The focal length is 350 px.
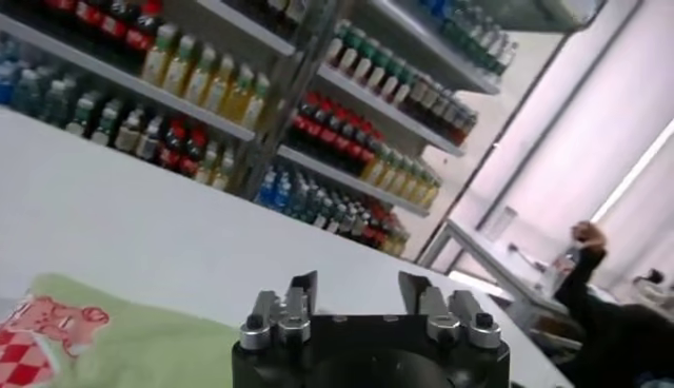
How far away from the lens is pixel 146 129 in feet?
3.823

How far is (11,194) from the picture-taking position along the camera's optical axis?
34.5cm

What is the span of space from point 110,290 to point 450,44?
1372 millimetres

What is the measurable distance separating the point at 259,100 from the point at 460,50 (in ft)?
2.642

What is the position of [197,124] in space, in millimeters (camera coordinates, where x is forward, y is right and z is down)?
(1292, -535, -271)

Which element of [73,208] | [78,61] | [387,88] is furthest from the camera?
[387,88]

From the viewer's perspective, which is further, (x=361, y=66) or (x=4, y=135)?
(x=361, y=66)

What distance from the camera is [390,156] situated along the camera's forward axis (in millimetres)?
1473

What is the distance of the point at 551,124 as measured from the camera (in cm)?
226.4

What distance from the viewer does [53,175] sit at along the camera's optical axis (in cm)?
39.9

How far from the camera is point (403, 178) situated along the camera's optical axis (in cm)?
150.7

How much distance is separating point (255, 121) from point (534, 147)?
76.23 inches

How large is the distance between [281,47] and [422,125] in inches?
24.49

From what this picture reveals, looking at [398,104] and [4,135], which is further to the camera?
[398,104]

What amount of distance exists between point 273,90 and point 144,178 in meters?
0.808

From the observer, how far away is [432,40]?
1.225 meters

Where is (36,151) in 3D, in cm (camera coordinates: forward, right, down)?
(41.8, -37.1, -5.6)

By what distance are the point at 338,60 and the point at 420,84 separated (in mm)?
344

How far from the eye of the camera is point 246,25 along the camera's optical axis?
3.581ft

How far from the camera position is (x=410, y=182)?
1530mm

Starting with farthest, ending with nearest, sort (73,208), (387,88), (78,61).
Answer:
(387,88) > (78,61) > (73,208)

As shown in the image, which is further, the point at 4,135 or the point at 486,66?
the point at 486,66

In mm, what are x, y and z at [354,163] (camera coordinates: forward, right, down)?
(1427, 58, -137)
